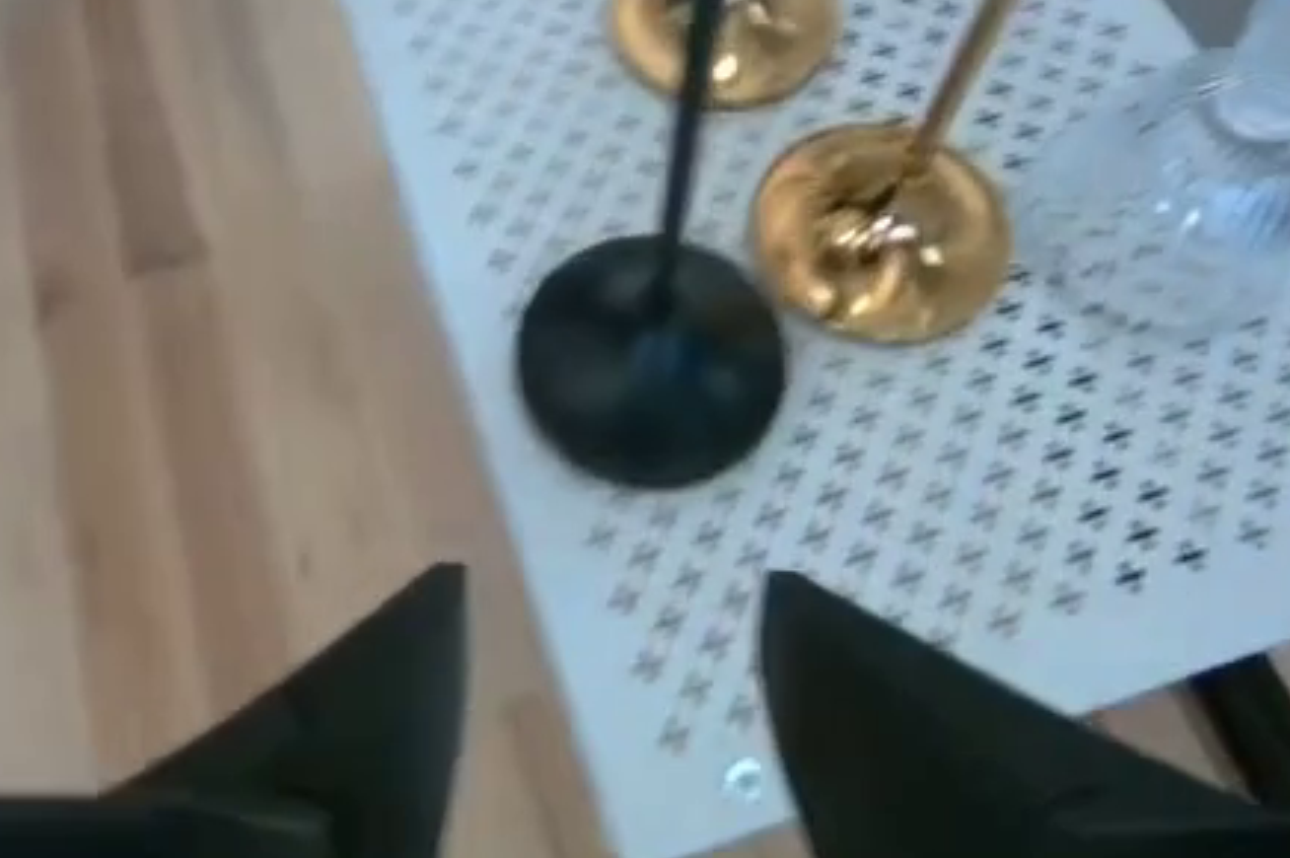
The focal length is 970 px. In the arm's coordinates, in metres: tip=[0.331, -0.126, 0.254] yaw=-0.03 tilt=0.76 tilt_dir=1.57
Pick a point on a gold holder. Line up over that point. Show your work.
Gold holder: at (883, 220)
Where the gripper would land: (589, 726)
Offset right in the picture ≈ 0.075 m
Offset up in the picture ≈ 0.117 m
Picture right, in the arm's axes = (cos(yaw), sin(yaw)) = (cos(-0.03), sin(-0.03)) = (1.000, -0.030)
Picture up, in the arm's axes = (-sin(yaw), cos(yaw)) = (0.030, 1.000)
Move = offset right × picture right + offset up × picture up = 0.075 × (1.000, -0.030) + 0.117 × (0.030, 1.000) = (0.079, 0.115) m
Target = tip + move = (0.331, -0.126) + (0.079, 0.115) = (0.410, -0.011) m
Length of the move = √(0.079² + 0.115²) = 0.140 m
Lined up before moving (within 0.02 m)? 0.140 ≥ 0.02, so no
